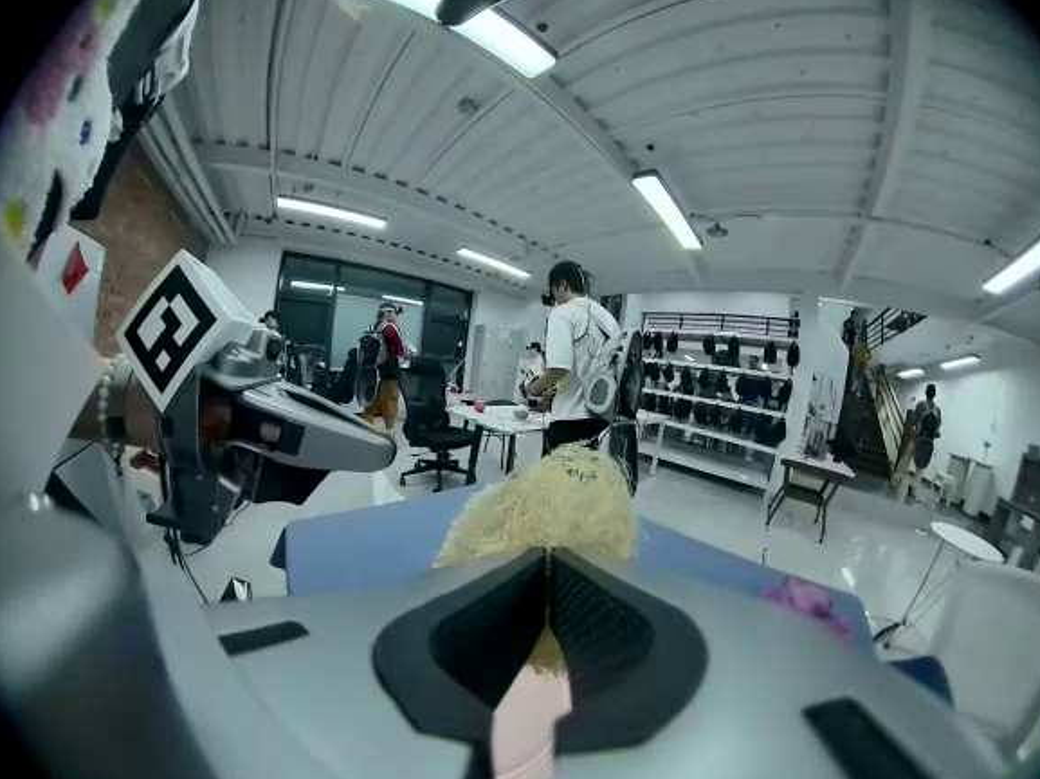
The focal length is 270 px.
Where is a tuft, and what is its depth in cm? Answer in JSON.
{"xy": [543, 502], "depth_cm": 12.0}
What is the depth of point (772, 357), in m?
2.399
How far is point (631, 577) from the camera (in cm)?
7.7
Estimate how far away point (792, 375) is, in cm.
227.6
